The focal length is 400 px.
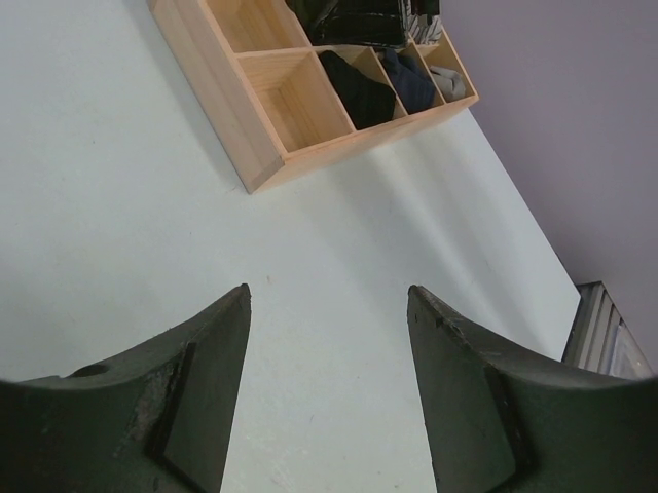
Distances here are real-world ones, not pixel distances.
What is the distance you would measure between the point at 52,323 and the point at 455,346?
20.9cm

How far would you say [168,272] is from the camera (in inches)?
9.79

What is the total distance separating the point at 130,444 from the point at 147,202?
218 mm

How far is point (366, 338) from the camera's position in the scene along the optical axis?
0.327 meters

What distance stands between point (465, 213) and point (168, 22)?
0.348m

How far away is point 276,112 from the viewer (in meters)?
0.339

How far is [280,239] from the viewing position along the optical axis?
0.306 metres

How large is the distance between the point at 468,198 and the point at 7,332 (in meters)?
0.441

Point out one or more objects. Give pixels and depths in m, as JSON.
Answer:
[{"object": "dark garment", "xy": [360, 86], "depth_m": 0.343}, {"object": "tray", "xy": [268, 154], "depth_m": 0.271}]

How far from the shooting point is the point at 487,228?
489 millimetres

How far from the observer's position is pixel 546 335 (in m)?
0.498

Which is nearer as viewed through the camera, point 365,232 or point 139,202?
point 139,202

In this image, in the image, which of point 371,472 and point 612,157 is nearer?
point 371,472

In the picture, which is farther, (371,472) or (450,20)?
(450,20)

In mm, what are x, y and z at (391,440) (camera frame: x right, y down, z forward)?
(43, 156, 311)

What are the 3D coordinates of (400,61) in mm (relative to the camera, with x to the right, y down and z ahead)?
(62, -175, 394)

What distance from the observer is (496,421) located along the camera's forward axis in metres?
0.072

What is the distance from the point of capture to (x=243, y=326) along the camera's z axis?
13.9cm
